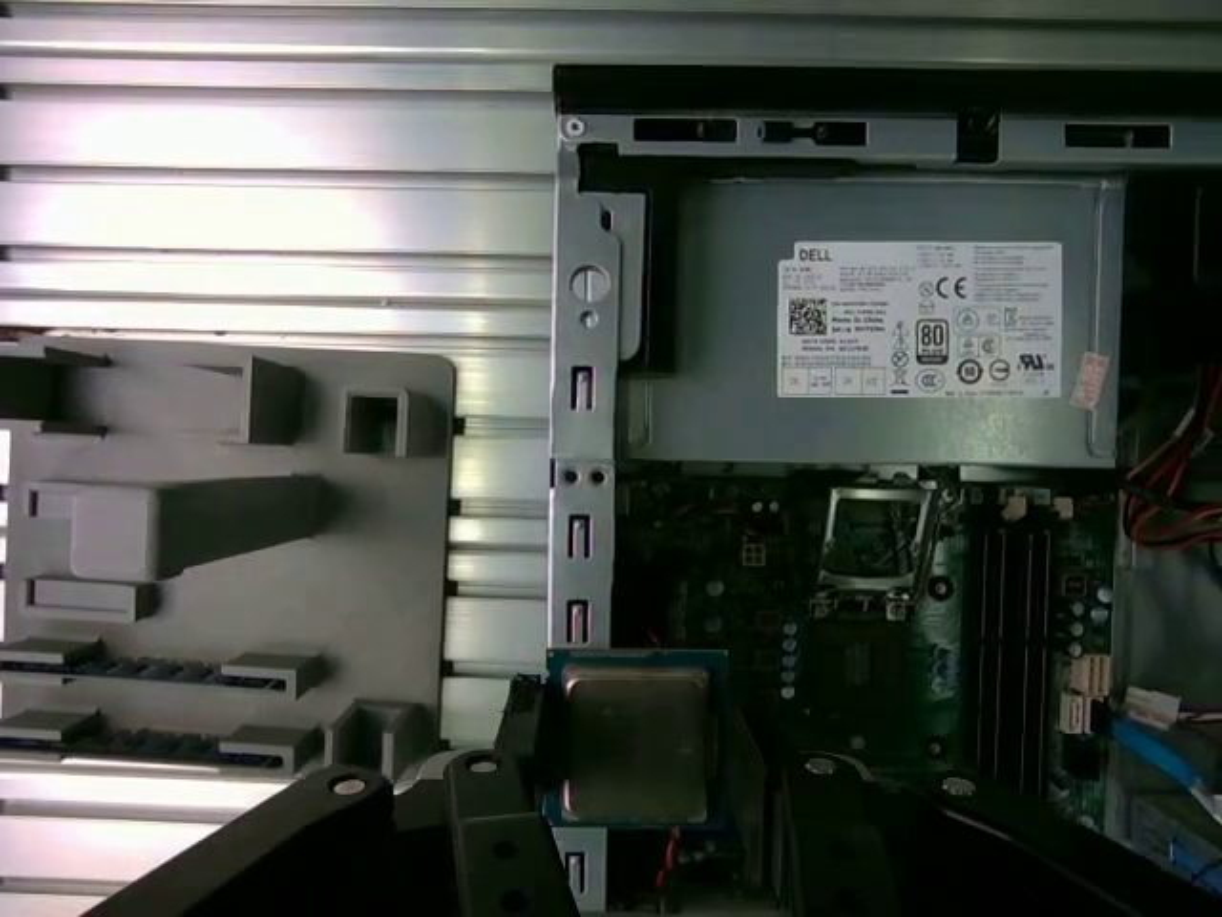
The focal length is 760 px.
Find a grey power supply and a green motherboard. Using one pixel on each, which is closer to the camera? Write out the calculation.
Grey power supply: pixel (881, 327), depth ≈ 20.7 cm
Green motherboard: pixel (764, 593), depth ≈ 35.1 cm
Comparison: 20.7 < 35.1
Answer: grey power supply
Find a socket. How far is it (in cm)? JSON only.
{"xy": [881, 541], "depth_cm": 35.0}
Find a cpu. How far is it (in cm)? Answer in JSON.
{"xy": [638, 740], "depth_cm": 15.6}
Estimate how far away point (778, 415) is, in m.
0.209
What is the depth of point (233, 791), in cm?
37.7
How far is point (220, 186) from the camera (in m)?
0.371
